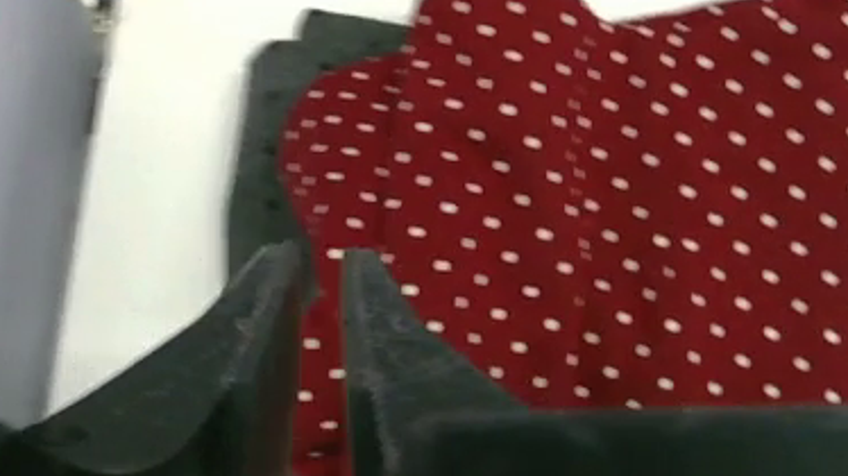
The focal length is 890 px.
[request] Along the gripper's forward direction, how far do the fingertips have left to the red skirt at (733, 202) in millimetres? Just the number.
[reply] 89
[request] To get my fingers lined up with the red skirt at (733, 202), which way and how far do I move sideways in millimetres? Just the number. Use signs: + is right.
[reply] 130
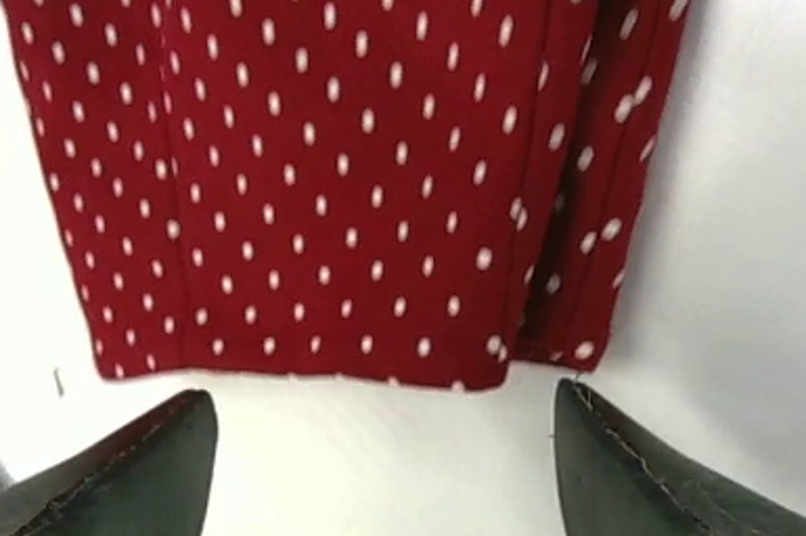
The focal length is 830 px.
[request] Along the gripper's forward direction, how far do the fingertips have left to the red skirt at (346, 40) in millimetres? Just the number.
[reply] 95
[request] To get my fingers lined up with the red skirt at (346, 40), which way and how far do I move sideways in millimetres? Just the number. Count right as positive.
[reply] -10
